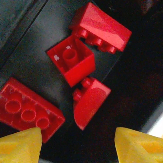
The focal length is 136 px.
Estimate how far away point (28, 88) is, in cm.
13.1
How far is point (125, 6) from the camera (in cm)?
11.2
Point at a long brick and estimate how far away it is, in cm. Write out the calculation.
Position in the image: (24, 108)
Edges: (15, 129), (38, 95)
Apparent size = √((38 − 15)² + (129 − 95)²) = 41 px
Actual size ≈ 3.7 cm
Distance from the camera = focal length × actual size / apparent size = 136 × 3.7 / 41 = 12.3 cm
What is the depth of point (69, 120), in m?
0.166
